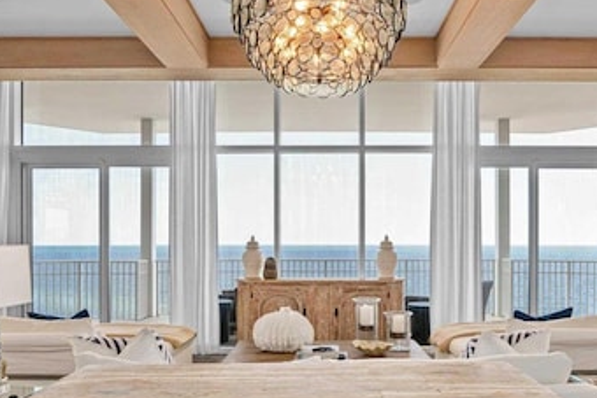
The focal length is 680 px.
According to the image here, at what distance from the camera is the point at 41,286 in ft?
25.8

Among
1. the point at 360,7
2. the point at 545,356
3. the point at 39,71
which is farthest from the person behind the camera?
the point at 39,71

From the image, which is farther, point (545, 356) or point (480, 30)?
point (480, 30)

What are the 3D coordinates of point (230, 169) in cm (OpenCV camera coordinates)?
(-74, -32, 758)

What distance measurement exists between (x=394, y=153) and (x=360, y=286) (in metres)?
1.82

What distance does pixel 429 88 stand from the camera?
7433mm

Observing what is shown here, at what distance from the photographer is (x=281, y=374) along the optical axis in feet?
6.21

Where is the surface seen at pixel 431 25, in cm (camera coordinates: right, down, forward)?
(116, -150, 599)

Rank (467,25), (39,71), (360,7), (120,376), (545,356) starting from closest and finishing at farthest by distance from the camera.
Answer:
(120,376), (545,356), (360,7), (467,25), (39,71)

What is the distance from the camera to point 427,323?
719cm

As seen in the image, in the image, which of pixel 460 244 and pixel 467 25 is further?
pixel 460 244

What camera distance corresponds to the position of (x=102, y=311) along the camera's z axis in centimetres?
758

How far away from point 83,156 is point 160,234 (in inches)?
46.3

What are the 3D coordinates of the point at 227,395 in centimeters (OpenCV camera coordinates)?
(-17, 48, 164)

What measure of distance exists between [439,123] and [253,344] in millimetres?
3537

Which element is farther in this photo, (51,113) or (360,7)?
(51,113)

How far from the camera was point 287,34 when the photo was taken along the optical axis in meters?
3.63

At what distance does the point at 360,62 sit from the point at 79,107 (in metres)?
4.86

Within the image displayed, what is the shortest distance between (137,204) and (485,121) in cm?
393

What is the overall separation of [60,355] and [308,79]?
2.38 metres

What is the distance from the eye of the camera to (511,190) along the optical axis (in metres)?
7.45

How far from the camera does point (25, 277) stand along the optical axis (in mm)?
3302

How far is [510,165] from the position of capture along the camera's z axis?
24.3 ft
